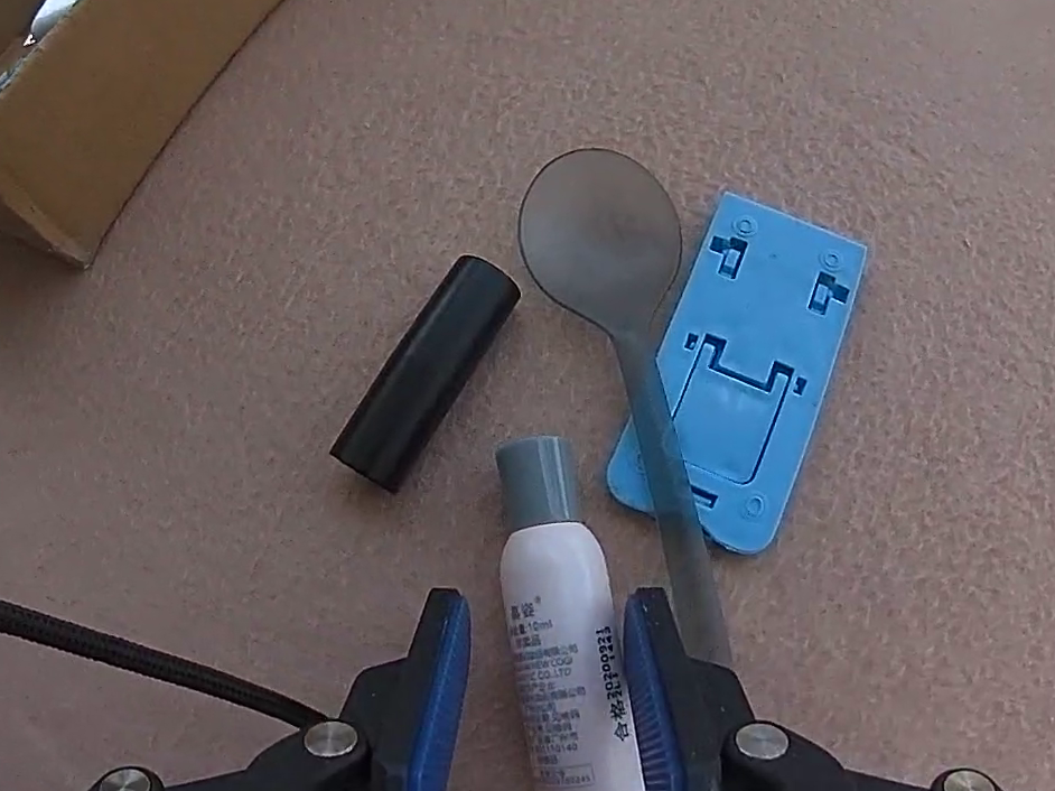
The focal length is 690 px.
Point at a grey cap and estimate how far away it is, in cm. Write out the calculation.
Location: (538, 483)
Endpoints: (530, 436), (545, 522)
Size in pixels = √((545 - 530)² + (522 - 436)²) = 87 px
True size ≈ 1.6 cm
Distance from the camera = focal length × true size / size in pixels = 690 × 1.6 / 87 = 12.7 cm
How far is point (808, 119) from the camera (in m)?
0.164
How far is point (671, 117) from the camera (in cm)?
16.7
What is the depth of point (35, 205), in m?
0.141
